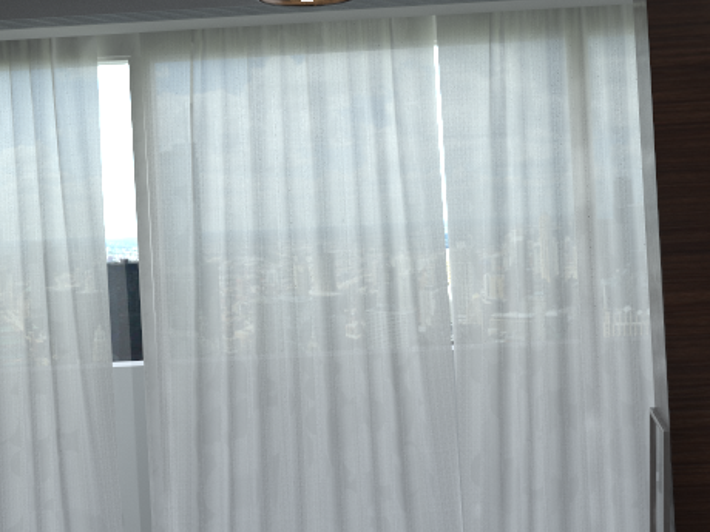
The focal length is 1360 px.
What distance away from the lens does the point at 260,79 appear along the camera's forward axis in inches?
202

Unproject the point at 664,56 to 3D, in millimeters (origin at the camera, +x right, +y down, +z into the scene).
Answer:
(763, -520, 3301)

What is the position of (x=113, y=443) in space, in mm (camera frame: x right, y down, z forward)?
(-903, 669, 5312)

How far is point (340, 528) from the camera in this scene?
5.10 meters

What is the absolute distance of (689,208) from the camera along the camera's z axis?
10.8 feet

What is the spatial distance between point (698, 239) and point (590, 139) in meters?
1.74

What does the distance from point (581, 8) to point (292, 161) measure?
1217 millimetres

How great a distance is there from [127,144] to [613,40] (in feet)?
6.28

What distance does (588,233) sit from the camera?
16.3 feet

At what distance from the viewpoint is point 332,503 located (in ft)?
16.9

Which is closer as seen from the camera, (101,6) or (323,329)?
(101,6)

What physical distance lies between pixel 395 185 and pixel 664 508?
211 centimetres

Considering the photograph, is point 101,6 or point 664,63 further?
point 664,63

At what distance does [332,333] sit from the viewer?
5.10m

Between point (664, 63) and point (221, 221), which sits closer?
point (664, 63)

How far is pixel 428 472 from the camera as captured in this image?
5.11 m

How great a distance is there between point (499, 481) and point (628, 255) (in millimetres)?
962

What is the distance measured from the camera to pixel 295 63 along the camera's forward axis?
518 cm

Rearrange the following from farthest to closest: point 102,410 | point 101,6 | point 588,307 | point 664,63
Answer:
point 102,410 → point 588,307 → point 664,63 → point 101,6

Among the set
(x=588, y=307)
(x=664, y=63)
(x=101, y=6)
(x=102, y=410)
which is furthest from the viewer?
(x=102, y=410)

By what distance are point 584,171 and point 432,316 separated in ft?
2.56

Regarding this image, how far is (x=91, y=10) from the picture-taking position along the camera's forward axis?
0.68 meters

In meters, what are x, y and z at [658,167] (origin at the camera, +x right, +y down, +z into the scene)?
(0.75, -0.24, 3.31)
